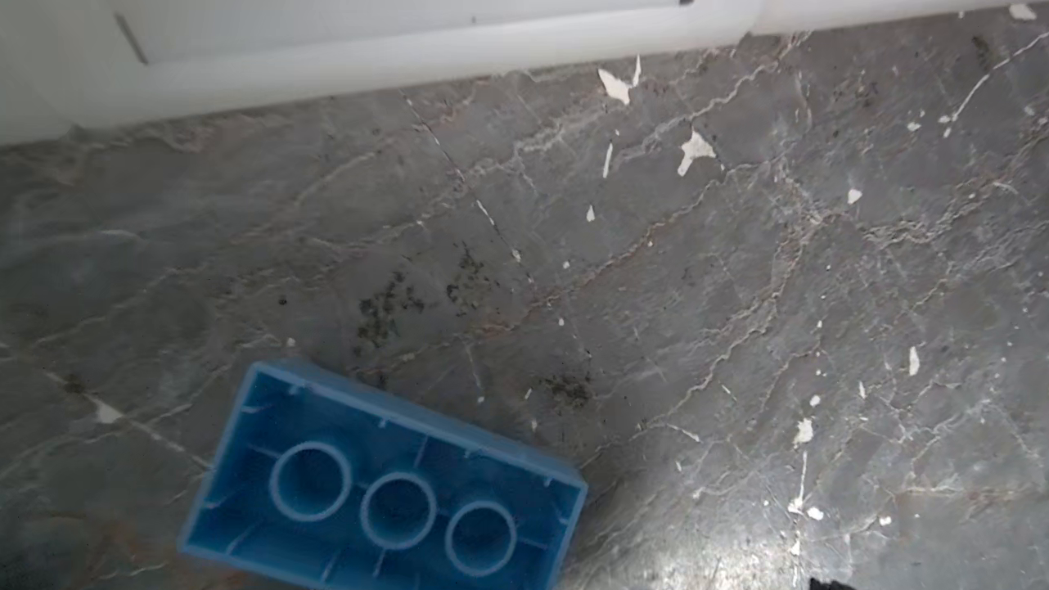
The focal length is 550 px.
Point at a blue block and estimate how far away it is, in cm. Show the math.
Location: (361, 498)
Opposite edges: (218, 448), (558, 568)
Apparent span = √((558 − 218)² + (568 − 448)²) = 361 px
True span ≈ 6.3 cm
Distance from the camera = focal length × true span / apparent span = 550 × 6.3 / 361 = 9.6 cm
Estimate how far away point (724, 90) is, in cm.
14.0
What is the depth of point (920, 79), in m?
0.152
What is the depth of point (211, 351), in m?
0.115
